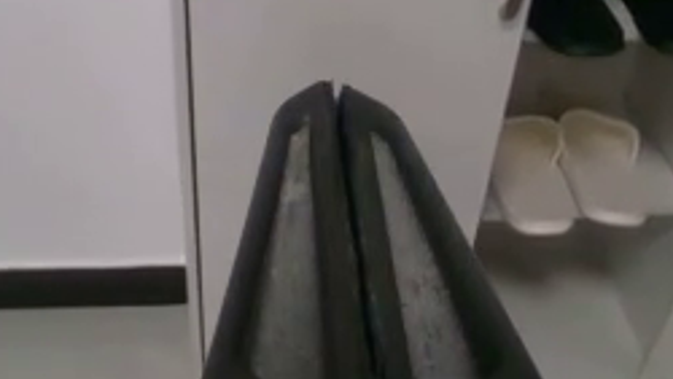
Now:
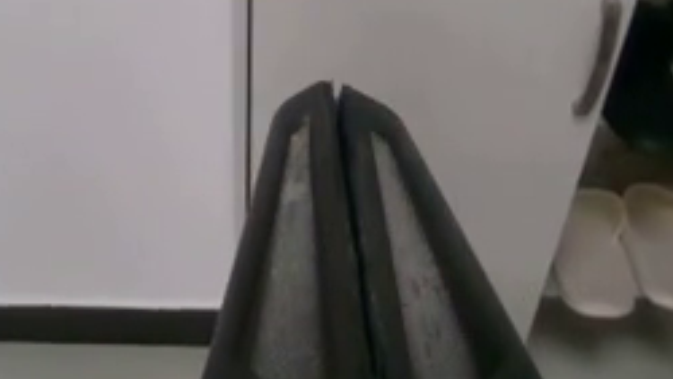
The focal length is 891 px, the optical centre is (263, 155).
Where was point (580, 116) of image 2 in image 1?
[505, 21]
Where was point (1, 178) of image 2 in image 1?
out of view
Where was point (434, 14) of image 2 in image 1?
out of view
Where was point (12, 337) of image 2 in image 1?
out of view
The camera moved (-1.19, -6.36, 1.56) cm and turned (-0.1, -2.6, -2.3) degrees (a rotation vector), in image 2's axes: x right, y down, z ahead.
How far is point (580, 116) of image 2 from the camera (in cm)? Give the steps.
Same point in image 1: (505, 21)
Lens distortion: small
Corrected for the turn = (505, 21) rotated by (0.1, 2.6, 2.3) degrees = (554, 28)
Shift in y = 28 - 116 = -88 px
Pixels from centre = 28 - 155 = -127 px
Depth = (focal length * move down - pixels from centre * move ahead) / shift = (891 * (-6.36) - (-127) * 1.56) / (-88) = (-5666.76 - (-198.12)) / (-88) = -5468.64 / (-88) = 62.1 cm
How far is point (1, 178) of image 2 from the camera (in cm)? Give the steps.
Same point in image 1: out of view, so can't triangulate
Estimated depth ≈ 105.5 cm
